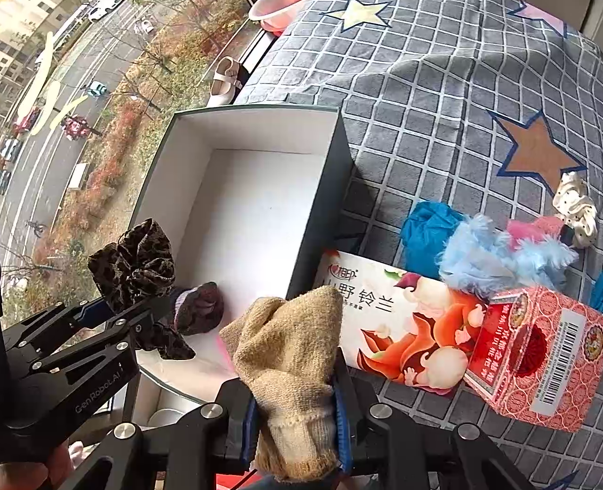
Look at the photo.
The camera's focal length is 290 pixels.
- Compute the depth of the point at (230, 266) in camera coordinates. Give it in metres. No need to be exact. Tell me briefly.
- It's 0.34 m away.
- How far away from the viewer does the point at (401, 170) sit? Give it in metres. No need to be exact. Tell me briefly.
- The depth is 0.31 m.
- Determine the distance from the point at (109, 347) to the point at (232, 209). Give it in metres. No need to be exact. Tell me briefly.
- ~0.25 m
